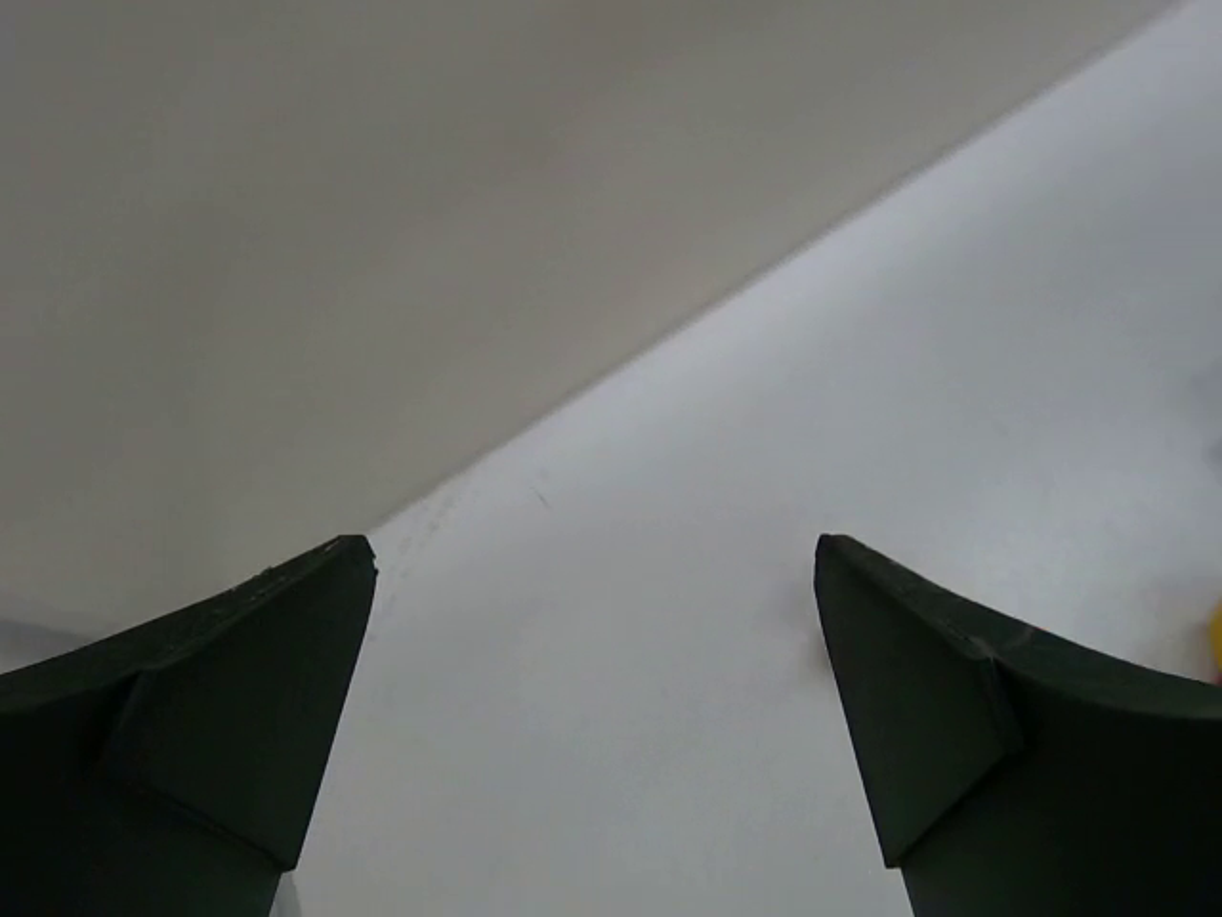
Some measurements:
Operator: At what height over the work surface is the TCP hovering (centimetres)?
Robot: 37.4 cm
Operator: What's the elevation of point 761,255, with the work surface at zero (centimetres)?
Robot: 2.3 cm
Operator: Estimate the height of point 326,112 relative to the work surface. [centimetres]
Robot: 30.2 cm
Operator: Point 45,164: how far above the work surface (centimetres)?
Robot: 35.1 cm
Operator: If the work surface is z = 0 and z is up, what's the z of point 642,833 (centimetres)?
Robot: 0.0 cm
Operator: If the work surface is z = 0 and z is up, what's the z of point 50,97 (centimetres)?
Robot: 36.9 cm
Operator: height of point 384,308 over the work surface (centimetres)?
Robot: 18.4 cm
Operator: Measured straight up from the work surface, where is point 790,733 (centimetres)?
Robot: 0.0 cm
